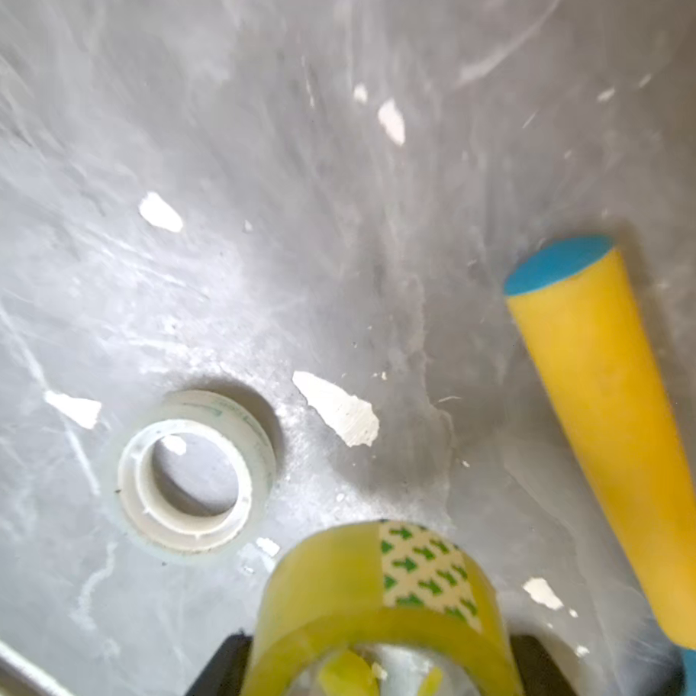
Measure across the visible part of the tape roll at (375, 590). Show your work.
True size: about 3.5 cm
Opposite edges: (246, 672), (517, 672)
Size in the image = 517 - 246 = 271 px
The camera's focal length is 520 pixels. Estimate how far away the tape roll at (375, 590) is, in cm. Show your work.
Depth = focal length * true size / size in the image = 520 * 3.5 / 271 = 6.7 cm
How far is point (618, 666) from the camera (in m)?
0.153
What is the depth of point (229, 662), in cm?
8.1
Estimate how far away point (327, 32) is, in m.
0.118
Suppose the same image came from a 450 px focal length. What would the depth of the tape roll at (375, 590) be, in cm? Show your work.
Depth = focal length * true size / size in the image = 450 * 3.5 / 271 = 5.8 cm
